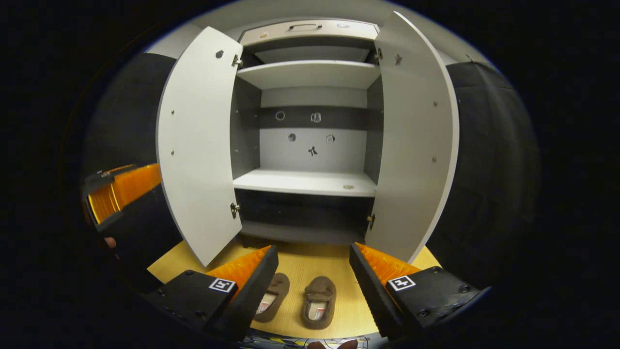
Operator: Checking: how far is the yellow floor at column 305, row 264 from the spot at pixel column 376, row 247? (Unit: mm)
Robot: 278
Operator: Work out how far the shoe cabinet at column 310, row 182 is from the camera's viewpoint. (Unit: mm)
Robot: 521
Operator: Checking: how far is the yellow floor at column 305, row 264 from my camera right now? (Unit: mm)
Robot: 496
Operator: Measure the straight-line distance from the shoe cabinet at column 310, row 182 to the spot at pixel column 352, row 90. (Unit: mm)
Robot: 519
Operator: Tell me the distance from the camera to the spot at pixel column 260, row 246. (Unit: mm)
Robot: 573
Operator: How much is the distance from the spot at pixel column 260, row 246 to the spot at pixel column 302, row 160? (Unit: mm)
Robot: 482
